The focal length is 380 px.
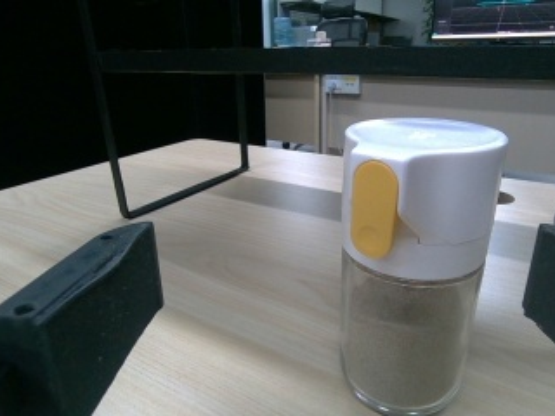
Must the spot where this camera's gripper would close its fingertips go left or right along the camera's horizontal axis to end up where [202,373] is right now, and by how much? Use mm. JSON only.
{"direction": "left", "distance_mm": 62}

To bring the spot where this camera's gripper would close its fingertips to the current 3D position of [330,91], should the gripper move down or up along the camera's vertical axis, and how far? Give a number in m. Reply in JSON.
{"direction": "up", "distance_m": 0.595}

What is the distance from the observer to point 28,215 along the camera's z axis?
0.474 m

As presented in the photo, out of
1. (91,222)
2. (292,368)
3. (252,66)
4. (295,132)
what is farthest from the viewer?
(295,132)

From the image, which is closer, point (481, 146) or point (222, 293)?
point (481, 146)

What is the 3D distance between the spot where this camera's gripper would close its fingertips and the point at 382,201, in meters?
0.046

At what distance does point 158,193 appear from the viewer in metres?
0.538

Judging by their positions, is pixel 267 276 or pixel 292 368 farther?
pixel 267 276

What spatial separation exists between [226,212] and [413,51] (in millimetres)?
282

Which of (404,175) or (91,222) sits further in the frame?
(91,222)

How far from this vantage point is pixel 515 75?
8.34 inches

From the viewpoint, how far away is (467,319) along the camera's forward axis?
0.585 feet

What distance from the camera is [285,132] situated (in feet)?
6.797

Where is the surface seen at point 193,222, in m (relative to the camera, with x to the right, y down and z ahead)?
(-0.093, 0.017, 0.432)

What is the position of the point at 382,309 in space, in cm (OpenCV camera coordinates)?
(5.0, 4.8, 17.4)

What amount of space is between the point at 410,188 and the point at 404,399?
11.4 cm

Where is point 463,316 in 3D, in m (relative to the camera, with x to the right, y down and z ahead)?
(0.090, 0.052, 0.175)

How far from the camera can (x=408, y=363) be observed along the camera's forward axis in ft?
0.584

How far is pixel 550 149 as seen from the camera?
141.2cm

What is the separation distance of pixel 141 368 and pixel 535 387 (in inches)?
8.96

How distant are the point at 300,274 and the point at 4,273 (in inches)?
10.30

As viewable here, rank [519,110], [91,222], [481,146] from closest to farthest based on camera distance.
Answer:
[481,146] → [91,222] → [519,110]

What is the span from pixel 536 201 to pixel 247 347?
15.70 inches

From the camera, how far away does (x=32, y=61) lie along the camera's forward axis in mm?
1163

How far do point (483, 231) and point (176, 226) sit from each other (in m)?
0.336

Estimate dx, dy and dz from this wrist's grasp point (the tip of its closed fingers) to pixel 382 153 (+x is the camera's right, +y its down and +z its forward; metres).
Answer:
(0.024, -0.028, 0.034)

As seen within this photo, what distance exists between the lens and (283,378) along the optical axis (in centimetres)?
21.9
